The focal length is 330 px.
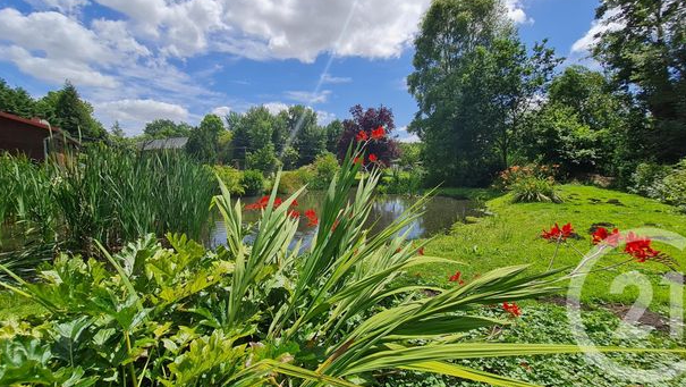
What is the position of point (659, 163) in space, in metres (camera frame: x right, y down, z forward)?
(9.98, -0.94, 10.49)

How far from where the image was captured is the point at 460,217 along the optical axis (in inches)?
328

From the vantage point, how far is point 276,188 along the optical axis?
152 cm

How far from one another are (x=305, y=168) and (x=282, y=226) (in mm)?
19594

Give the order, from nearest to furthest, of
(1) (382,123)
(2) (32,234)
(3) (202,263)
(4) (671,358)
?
(3) (202,263) → (4) (671,358) → (2) (32,234) → (1) (382,123)

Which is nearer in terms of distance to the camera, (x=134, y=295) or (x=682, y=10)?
(x=134, y=295)

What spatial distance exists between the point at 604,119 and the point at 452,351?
58.4ft

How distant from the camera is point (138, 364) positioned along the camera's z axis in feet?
3.18

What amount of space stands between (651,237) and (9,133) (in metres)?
17.7

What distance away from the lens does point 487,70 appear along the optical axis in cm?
1385

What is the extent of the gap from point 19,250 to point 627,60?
1692cm

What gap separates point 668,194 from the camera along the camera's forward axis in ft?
25.0

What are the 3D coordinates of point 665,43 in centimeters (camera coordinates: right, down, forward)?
(1063, -495, 1093)

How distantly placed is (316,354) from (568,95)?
707 inches

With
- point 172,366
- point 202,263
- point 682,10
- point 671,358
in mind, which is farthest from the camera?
point 682,10

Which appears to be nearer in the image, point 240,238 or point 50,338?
point 50,338

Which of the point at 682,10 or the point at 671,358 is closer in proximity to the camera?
the point at 671,358

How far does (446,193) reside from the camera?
13636mm

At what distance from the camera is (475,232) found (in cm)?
591

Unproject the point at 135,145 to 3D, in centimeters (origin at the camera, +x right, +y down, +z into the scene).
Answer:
(-227, -52, 349)

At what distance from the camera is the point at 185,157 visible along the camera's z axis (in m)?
3.65

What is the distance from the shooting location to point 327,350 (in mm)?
1056

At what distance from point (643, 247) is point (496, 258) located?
2.72m
